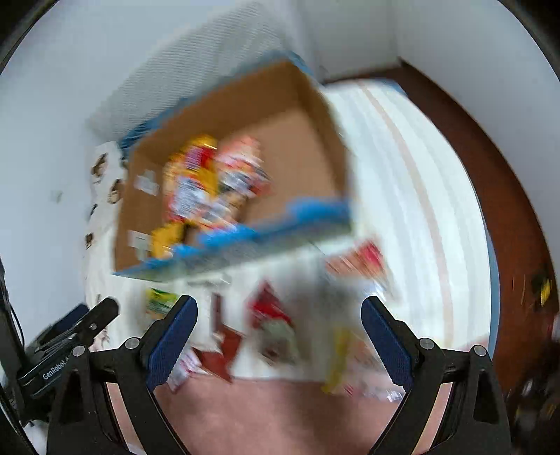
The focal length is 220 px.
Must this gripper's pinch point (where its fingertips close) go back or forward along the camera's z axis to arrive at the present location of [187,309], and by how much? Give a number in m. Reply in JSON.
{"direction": "back", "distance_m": 0.035}

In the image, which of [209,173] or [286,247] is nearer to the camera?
[286,247]

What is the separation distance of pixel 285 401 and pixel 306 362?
0.236 feet

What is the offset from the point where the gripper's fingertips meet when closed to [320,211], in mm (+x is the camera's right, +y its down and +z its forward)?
(31, -56, 34)

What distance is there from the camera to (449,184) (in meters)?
0.206

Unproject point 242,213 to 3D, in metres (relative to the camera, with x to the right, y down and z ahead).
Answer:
(-0.051, -0.034, 0.302)

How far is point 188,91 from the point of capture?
116.6cm

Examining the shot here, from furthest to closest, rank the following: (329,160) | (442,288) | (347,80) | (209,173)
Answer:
(347,80)
(209,173)
(329,160)
(442,288)

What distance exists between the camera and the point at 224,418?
9.90 inches

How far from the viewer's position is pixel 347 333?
225mm

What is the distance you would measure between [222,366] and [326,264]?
210mm

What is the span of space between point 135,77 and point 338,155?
1.601m

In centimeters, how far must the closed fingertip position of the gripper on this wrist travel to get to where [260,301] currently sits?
15.1

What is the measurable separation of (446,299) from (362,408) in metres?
0.169

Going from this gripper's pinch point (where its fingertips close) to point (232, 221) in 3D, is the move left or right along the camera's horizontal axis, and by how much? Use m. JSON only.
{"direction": "left", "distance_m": 0.060}

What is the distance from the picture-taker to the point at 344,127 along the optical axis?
0.293 meters

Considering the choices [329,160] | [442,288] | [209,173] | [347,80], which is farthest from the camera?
[347,80]

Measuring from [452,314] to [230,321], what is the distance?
29.0cm

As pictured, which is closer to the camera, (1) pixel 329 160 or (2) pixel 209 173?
(1) pixel 329 160

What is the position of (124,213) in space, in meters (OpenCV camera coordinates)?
(-0.259, -0.040, 0.294)

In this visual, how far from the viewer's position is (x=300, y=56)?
3.998ft

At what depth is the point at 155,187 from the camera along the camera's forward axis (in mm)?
371

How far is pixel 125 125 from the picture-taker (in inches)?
46.57

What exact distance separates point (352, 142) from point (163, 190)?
361 millimetres

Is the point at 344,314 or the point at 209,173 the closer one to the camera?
the point at 344,314

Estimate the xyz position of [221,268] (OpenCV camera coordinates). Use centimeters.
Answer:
(-7.8, 4.2, 28.7)

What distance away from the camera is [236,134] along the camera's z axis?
0.355m
